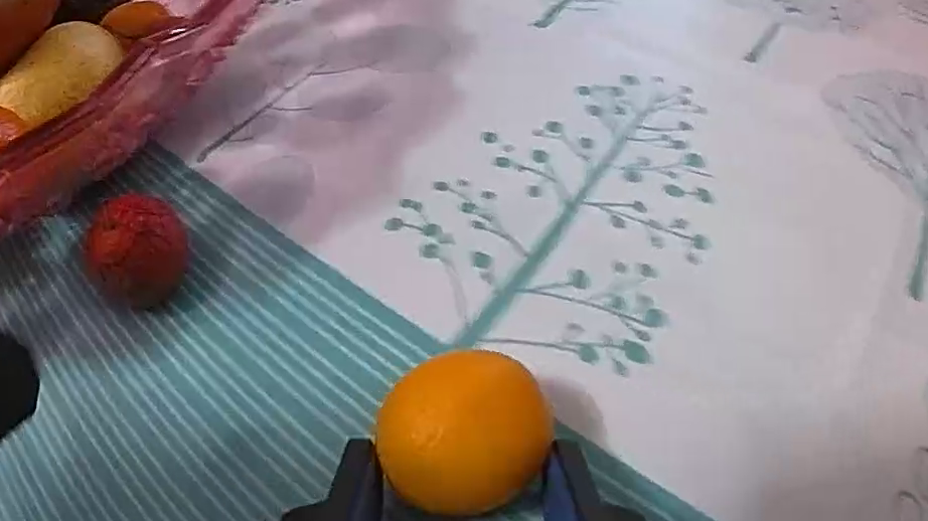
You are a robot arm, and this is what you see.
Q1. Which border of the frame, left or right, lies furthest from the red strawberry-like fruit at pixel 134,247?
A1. right

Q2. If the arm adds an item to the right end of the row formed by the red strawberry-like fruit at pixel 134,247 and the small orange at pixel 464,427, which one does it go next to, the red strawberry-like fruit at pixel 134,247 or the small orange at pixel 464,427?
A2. the small orange

